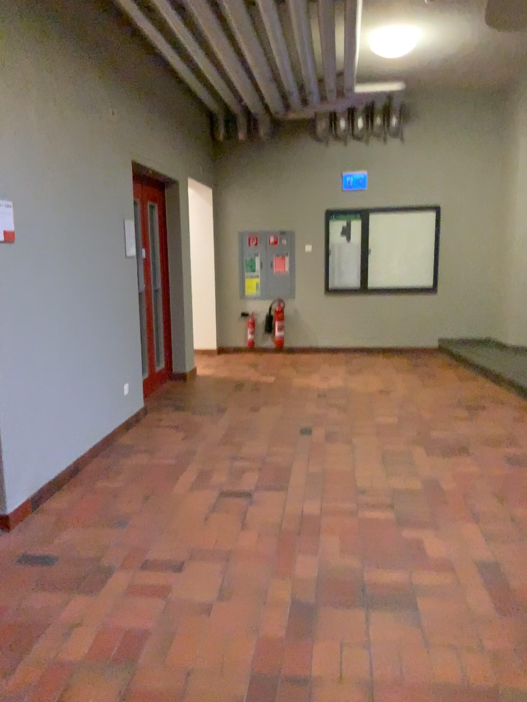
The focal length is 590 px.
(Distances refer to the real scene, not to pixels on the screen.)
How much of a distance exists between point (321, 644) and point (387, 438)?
2613 mm

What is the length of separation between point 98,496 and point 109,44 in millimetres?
3223

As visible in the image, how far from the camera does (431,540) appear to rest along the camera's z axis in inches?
116

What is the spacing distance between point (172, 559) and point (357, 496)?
1.23 meters

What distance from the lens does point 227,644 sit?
2.17m

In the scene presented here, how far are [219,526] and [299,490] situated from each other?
663 mm

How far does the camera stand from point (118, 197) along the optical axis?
15.0 feet

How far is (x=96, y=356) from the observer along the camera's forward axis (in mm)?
4176

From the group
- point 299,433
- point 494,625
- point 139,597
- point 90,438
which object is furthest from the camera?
point 299,433

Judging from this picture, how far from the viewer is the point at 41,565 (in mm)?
2758

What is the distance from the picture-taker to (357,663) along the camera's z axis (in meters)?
2.06

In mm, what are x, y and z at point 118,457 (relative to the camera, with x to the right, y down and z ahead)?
(-1032, 821, 4184)

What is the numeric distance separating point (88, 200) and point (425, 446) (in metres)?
3.02

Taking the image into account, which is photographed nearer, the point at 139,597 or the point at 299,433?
the point at 139,597

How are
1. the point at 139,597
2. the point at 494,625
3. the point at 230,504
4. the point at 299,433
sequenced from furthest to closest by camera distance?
the point at 299,433 > the point at 230,504 > the point at 139,597 > the point at 494,625

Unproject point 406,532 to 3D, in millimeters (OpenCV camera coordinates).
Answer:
(748, 983, 3045)

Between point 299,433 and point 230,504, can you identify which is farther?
point 299,433

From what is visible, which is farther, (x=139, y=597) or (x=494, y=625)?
(x=139, y=597)

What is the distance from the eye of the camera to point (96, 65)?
4.10 m

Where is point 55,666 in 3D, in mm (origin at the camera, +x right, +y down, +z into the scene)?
(-732, 1140, 2064)

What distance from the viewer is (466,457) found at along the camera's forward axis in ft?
13.7

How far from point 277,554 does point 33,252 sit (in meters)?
2.07

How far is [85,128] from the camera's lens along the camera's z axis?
392 cm
